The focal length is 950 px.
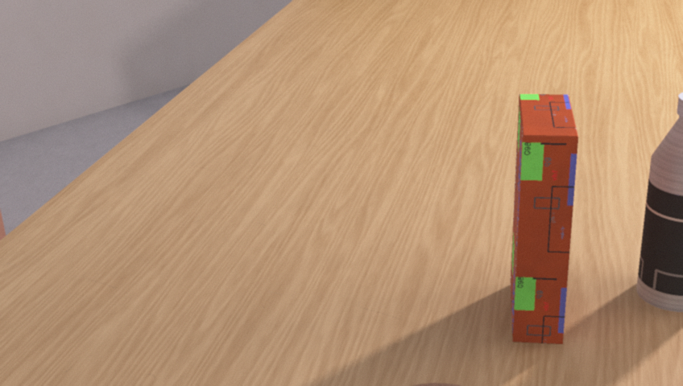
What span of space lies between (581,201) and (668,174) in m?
0.229

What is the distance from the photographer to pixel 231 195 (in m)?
0.994

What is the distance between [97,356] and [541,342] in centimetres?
34.2

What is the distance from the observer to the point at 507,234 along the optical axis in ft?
2.935

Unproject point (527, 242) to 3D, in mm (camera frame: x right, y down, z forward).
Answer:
(135, 36, 696)

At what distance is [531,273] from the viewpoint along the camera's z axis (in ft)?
2.317

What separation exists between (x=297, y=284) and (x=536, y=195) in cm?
24.2

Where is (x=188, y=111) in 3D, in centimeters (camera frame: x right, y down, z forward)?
(-19.7, -10.6, 123.2)

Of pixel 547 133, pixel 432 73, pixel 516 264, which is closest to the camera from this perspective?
pixel 547 133

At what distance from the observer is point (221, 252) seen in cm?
88.1

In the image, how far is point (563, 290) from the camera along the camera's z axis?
2.325 feet

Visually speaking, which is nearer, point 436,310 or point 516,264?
point 516,264

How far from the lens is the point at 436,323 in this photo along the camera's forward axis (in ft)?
2.498

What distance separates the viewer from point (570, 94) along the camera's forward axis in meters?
1.239

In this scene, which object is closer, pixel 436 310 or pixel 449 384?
pixel 449 384

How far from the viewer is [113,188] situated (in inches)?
40.19

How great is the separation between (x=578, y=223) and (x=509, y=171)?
0.134m
